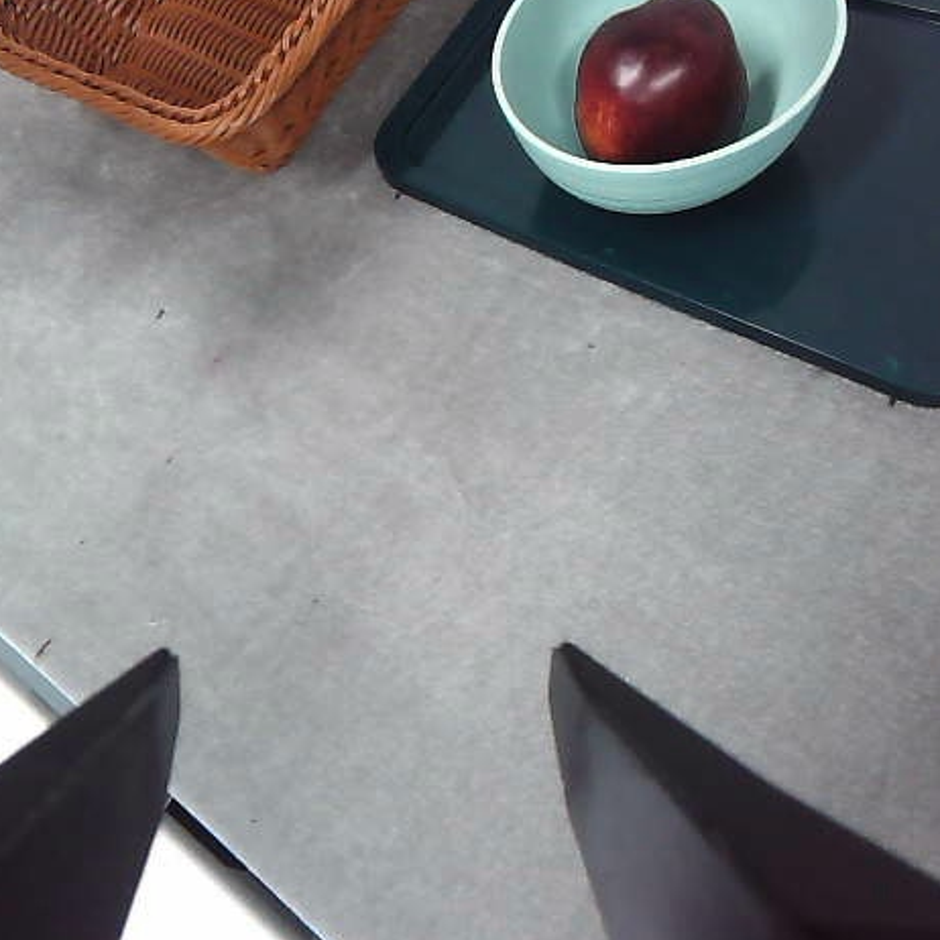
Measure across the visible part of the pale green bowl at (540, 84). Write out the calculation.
Physical size ≈ 10.8 cm
Edges: (495, 93), (820, 93)
Size in pixels = 820 − 495 = 325 px
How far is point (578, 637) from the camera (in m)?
0.31
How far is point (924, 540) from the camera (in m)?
0.29
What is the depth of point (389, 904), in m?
0.30
